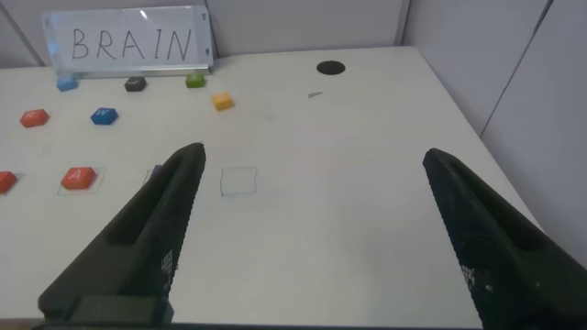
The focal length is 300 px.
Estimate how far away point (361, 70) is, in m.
0.601
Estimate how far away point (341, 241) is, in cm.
33.9
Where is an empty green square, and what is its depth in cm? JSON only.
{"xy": [239, 180], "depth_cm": 41.2}
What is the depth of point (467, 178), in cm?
10.4
